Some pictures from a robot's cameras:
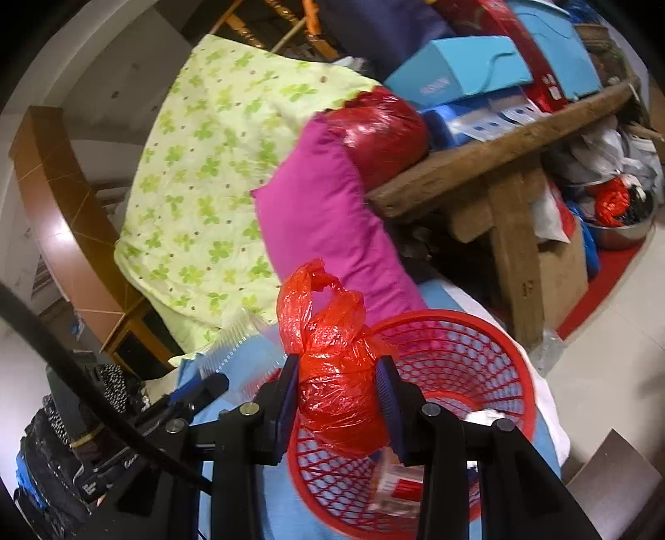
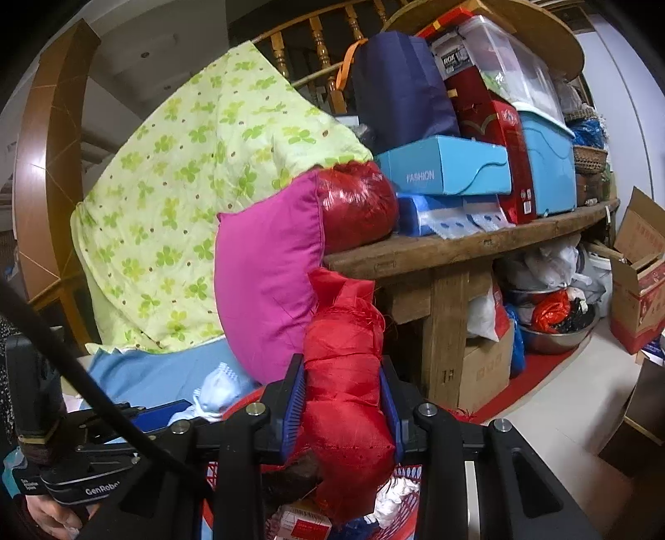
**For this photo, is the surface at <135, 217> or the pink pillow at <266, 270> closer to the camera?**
the pink pillow at <266, 270>

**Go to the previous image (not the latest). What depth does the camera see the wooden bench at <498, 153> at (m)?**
0.294 m

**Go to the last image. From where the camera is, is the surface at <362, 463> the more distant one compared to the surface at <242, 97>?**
no

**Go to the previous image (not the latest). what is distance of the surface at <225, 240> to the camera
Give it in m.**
1.061 m

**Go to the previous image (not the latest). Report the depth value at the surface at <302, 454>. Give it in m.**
0.224 m

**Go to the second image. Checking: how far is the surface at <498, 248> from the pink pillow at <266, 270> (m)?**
0.449 m

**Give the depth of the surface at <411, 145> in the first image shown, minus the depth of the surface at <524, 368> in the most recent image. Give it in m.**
-0.483 m

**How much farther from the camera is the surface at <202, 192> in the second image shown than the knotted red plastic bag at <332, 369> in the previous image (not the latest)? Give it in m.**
0.832 m

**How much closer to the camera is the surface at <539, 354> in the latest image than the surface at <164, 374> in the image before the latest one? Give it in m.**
0.262 m

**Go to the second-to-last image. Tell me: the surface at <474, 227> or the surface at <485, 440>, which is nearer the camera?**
the surface at <485, 440>

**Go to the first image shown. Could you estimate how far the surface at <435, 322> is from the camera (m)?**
0.270 m

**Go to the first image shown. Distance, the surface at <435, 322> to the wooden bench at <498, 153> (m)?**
0.287 m

